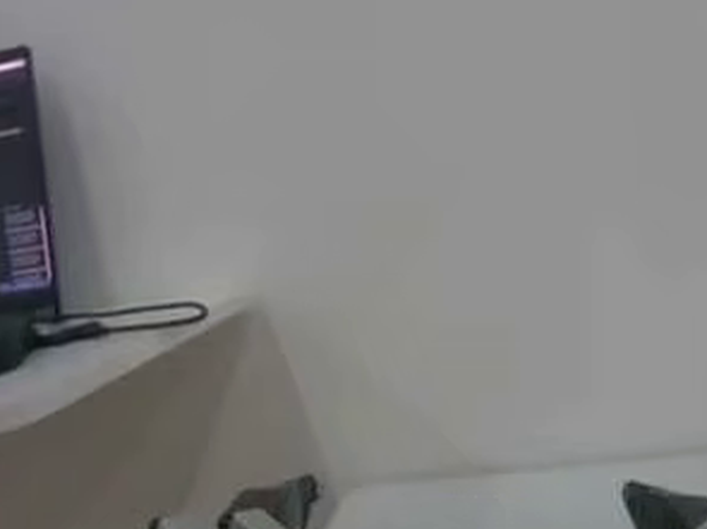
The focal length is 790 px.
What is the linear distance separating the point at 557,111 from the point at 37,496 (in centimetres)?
67.3

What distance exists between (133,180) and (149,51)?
12.3 centimetres

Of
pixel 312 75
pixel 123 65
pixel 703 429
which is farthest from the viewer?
pixel 123 65

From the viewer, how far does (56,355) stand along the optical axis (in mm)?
603

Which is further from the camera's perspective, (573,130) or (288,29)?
(288,29)

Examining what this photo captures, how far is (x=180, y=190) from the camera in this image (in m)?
0.785

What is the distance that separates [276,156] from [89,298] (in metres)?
0.247

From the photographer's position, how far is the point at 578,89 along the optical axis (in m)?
0.666

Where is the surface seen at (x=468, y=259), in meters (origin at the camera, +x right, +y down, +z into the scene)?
(0.106, -0.004, 0.712)

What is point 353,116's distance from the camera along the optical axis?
0.727m

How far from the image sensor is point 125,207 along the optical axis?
31.67 inches

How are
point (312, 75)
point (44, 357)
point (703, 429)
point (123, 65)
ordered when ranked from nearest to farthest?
point (44, 357) → point (703, 429) → point (312, 75) → point (123, 65)

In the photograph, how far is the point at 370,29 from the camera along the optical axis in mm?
713

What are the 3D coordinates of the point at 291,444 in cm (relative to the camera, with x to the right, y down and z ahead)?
(-6.0, 17.8, 78.7)

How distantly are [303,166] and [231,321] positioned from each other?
16.9 cm

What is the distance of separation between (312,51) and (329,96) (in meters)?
0.043

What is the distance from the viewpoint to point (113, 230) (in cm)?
81.1

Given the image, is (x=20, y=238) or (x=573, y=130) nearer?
(x=573, y=130)

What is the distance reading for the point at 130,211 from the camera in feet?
2.636

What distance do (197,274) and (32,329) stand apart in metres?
0.182

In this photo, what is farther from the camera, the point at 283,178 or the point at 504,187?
the point at 283,178

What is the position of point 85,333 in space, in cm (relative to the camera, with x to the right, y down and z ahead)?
(-20.9, 5.5, 64.6)

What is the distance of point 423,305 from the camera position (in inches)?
28.73
